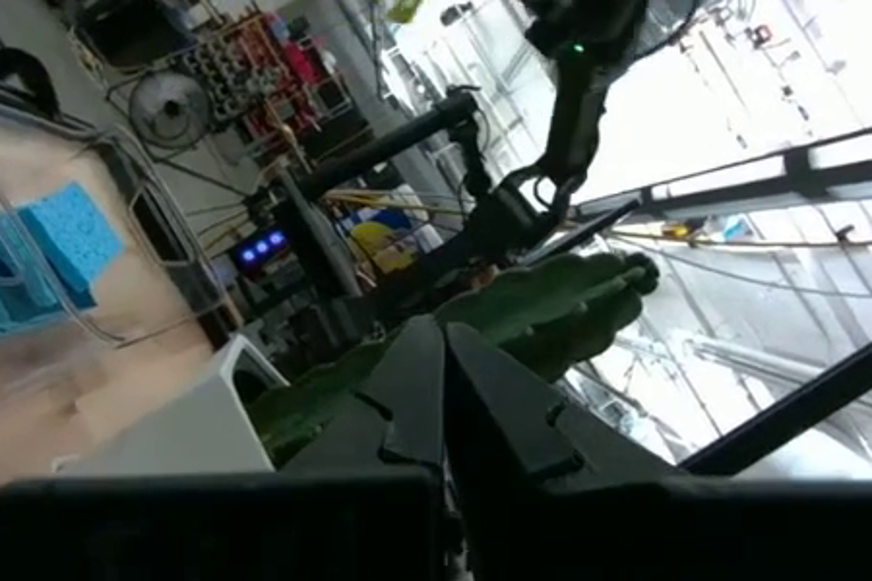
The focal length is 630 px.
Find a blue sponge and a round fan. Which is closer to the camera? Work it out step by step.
Blue sponge: pixel (64, 221), depth ≈ 41.6 cm
Round fan: pixel (167, 103), depth ≈ 310.8 cm
Compare the depths: 41.6 < 310.8
Closer to the camera: blue sponge
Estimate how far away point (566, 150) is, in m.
0.679
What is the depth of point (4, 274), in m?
0.379
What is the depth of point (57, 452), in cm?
38.1
